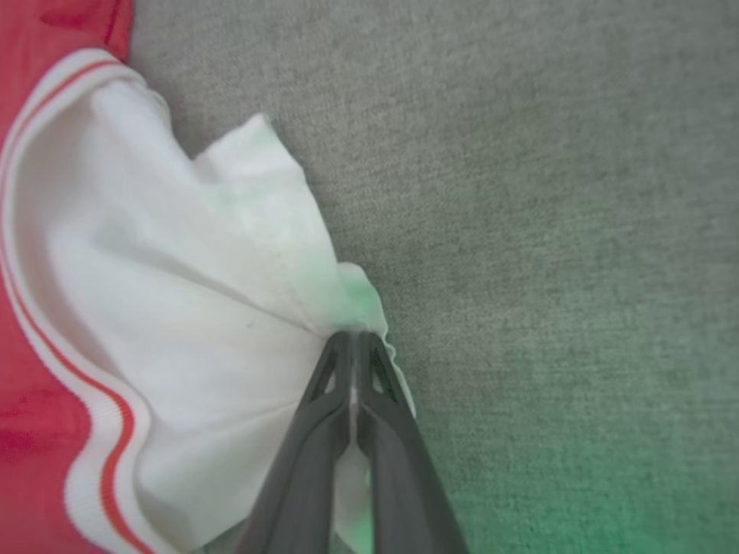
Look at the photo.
Let me know the depth of the garment at (149, 307).
About 3.7 in from the camera.

What depth would a depth sensor at the camera report for the surface at (605, 46)?
3.4 in, roughly.

How far into the scene is the surface at (257, 322), counting from the camera?
It's 3.7 in away.

quick q: the surface at (386, 339) under 5 in from the cam?
yep

Find the distance between the surface at (474, 298) and the camera.
It's roughly 3.3 in from the lens.

